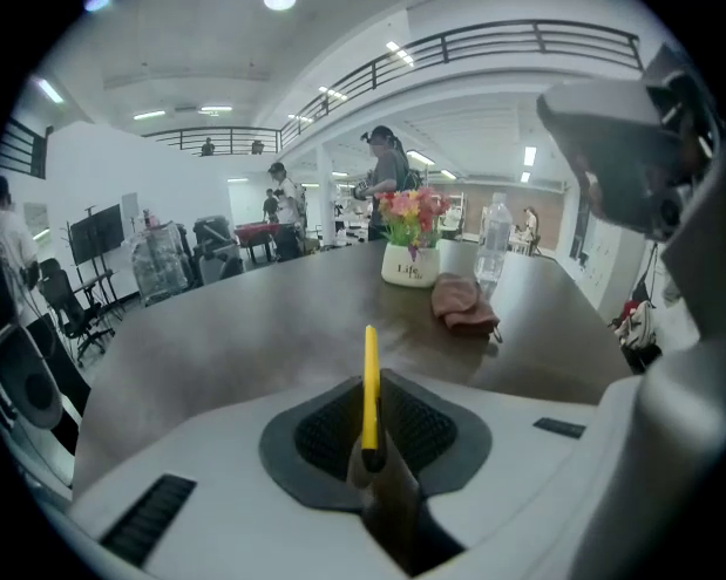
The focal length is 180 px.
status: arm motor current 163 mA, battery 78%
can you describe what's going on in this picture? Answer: it's a fisheye view of a big bright workspace with a dark table up front, holding a white pot of colorful flowers, a clear plastic bottle and a crumpled brown cloth. several people are standing around in the background near equipment and chairs, and there's a railed upper level above. parts of a robot show along the edges and bottom.
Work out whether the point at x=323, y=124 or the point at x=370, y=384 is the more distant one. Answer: Probably the point at x=323, y=124.
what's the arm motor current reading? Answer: the arm motor current is 163 mA.
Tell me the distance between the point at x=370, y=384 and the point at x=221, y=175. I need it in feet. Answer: It comes to 14.7 ft.
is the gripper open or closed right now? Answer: can't tell from this view
